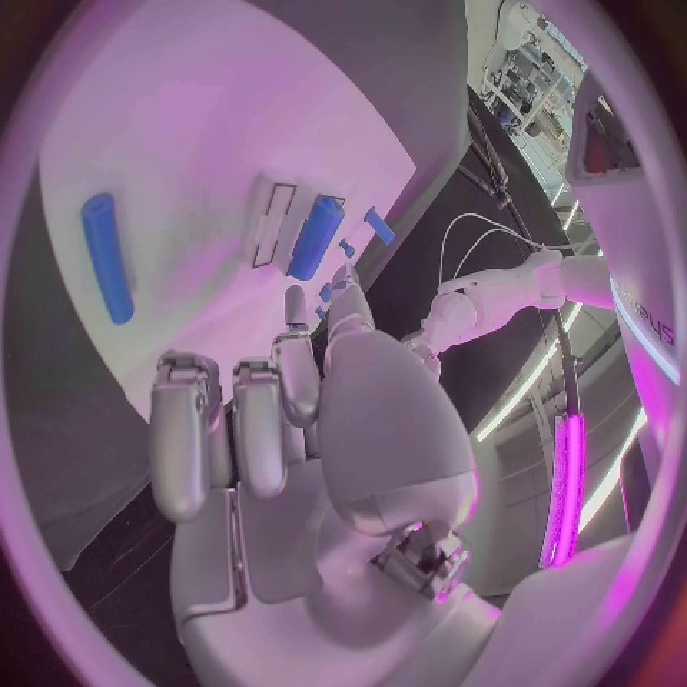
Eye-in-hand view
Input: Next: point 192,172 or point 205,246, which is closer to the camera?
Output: point 192,172
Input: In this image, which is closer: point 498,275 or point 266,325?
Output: point 266,325
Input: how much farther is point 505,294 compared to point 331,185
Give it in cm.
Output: 16.8
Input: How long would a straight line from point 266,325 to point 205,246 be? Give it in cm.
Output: 15.4
